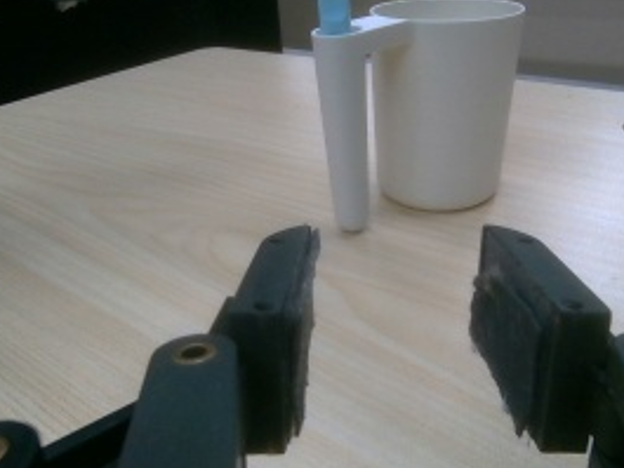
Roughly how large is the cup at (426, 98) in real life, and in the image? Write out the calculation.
Real span ≈ 11.7 cm
Edge pixels: (415, 1), (440, 211)
Apparent span = sqrt((440 - 415)^2 + (211 - 1)^2) = 211 px
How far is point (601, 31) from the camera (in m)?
1.453
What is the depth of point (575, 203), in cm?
28.1
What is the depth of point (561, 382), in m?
0.066
